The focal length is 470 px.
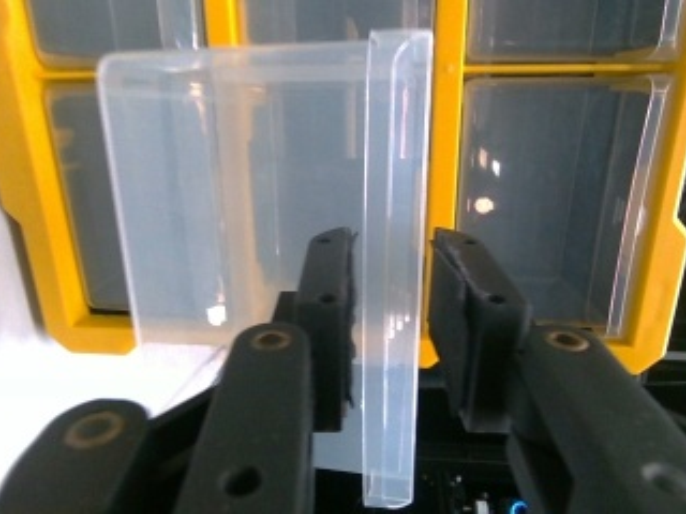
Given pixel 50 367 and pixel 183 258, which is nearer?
pixel 183 258

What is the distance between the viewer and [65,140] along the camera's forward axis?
22.0 centimetres

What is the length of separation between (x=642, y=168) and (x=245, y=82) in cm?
16.3

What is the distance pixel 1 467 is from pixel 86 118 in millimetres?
172

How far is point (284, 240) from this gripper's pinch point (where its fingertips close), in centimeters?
7.2

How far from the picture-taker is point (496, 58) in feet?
0.621

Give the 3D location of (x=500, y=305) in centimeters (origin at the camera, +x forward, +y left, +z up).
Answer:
(7.4, -2.5, -0.8)

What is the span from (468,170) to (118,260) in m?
0.177

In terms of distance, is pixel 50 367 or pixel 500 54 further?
pixel 50 367

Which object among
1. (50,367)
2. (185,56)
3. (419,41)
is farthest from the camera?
(50,367)

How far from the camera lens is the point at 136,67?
14.3 centimetres

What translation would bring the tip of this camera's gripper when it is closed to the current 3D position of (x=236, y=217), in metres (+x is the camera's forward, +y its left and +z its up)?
(0.059, 0.050, 0.021)

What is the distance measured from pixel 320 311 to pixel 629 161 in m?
0.178

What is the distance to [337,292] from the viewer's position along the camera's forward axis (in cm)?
8.0

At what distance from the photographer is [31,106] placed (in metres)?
0.209

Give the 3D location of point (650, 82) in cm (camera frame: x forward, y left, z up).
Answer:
(18.3, -12.4, 7.1)

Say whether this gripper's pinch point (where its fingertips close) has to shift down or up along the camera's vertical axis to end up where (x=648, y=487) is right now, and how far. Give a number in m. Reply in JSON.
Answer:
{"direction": "down", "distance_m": 0.016}

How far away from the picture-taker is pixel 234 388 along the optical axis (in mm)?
61

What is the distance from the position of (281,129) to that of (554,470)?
13.4 centimetres

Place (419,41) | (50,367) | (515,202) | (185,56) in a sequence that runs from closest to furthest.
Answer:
(419,41) < (185,56) < (515,202) < (50,367)

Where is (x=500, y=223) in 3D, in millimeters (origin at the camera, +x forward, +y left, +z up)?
(213, -73, 15)

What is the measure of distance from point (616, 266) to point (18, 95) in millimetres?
274

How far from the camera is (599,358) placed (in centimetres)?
6.5

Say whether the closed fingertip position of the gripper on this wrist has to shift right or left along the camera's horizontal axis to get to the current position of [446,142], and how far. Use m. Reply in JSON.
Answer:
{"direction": "right", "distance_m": 0.032}

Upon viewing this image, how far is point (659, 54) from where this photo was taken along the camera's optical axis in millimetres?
180

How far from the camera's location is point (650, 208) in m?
0.191
